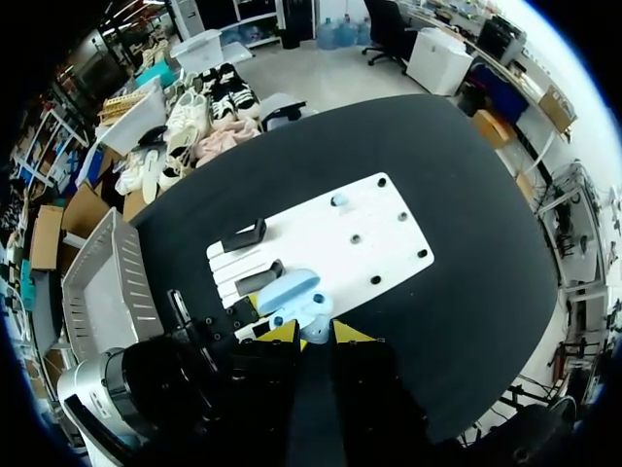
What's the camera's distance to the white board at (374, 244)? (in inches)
The white board at (374, 244) sits about 10.6 in away.
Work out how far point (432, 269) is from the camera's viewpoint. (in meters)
0.269 m, roughly.
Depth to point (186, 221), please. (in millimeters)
I'd say 298 mm.
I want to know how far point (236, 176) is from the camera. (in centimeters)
Somewhere near 31.5 cm.
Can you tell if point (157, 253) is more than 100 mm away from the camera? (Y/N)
Y
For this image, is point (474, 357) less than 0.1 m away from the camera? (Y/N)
N
